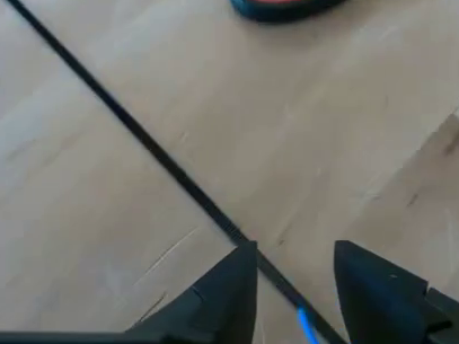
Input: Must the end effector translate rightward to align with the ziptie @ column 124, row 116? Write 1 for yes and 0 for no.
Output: 0
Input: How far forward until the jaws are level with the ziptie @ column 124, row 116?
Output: 53 millimetres ahead.
